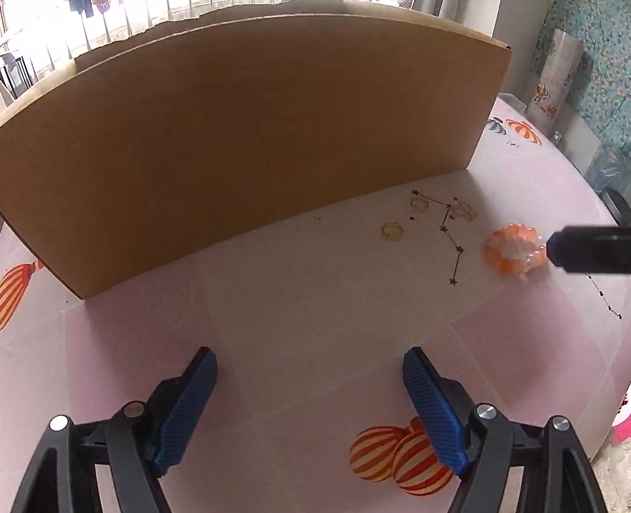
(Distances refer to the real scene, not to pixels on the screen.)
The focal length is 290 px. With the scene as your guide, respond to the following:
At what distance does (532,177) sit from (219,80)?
0.284 meters

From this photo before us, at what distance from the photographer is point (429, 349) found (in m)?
0.122

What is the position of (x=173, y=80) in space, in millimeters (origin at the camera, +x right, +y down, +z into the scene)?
(-47, -61, 76)

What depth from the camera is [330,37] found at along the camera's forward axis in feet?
0.285

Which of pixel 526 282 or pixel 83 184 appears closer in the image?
pixel 83 184

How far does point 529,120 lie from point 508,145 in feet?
4.870

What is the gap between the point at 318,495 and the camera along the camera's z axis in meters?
0.083

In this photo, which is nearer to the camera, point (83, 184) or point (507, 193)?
point (83, 184)

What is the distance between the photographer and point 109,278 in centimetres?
12.9

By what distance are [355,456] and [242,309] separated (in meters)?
0.083

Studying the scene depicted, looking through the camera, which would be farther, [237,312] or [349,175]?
[349,175]

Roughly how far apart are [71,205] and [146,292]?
0.063 m

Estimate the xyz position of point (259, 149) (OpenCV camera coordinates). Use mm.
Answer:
(-24, -47, 118)

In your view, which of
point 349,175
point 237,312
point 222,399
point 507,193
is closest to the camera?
point 222,399

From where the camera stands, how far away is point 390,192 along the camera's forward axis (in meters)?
0.183

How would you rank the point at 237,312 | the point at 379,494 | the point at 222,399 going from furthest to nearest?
the point at 237,312 → the point at 222,399 → the point at 379,494

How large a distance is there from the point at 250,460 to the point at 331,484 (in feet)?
0.110

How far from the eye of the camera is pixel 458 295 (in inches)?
5.50

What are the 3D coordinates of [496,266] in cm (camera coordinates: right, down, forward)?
(11.0, 0.4, 15.2)

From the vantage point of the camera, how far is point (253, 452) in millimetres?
93

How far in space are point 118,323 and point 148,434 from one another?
0.275ft

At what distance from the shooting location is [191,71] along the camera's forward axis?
0.077 metres

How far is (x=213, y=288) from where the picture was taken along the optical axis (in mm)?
137
